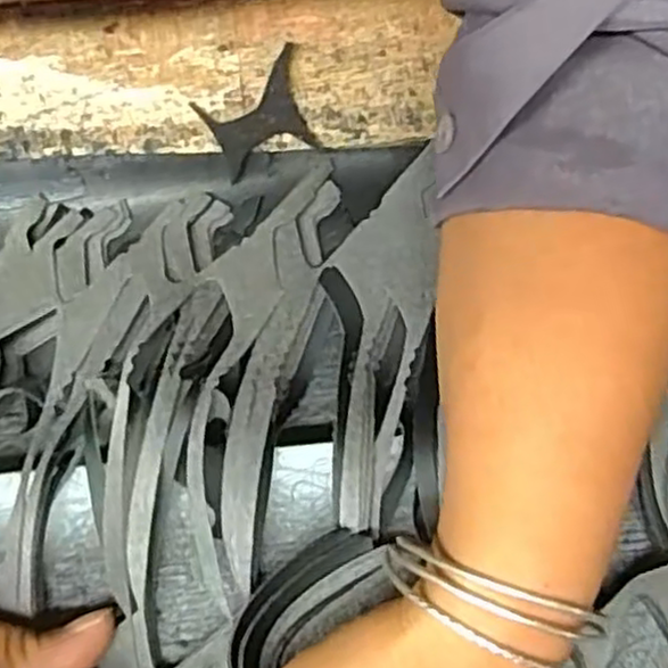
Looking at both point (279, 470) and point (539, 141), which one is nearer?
point (539, 141)

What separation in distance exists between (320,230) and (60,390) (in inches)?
4.76

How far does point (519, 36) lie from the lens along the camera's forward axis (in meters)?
0.216

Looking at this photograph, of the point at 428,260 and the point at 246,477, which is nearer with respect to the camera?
the point at 246,477

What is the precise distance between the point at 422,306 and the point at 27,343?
15.9 centimetres

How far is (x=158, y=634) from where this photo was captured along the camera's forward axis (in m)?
0.283

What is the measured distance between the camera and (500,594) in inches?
8.20

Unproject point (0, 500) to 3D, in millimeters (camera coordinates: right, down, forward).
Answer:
(-118, 59, 292)

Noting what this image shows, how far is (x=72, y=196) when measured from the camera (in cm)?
34.1

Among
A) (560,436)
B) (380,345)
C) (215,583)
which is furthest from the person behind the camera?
(380,345)

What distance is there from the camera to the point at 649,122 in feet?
0.699

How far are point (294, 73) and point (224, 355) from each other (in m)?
0.126

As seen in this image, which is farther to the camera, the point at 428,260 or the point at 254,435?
the point at 428,260

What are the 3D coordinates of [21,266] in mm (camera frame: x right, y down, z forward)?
(-128, -28, 333)

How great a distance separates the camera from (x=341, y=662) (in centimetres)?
22.0

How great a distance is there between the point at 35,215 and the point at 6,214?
0.044 feet

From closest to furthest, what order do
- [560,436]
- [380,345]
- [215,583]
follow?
[560,436] → [215,583] → [380,345]

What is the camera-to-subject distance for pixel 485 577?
21.0 cm

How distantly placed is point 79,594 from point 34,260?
13.4cm

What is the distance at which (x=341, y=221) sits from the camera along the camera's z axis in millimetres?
337

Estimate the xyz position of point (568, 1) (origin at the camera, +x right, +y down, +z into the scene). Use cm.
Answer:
(6.2, -8.8, 20.5)

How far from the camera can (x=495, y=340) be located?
22.6 cm

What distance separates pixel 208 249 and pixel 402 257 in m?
0.081
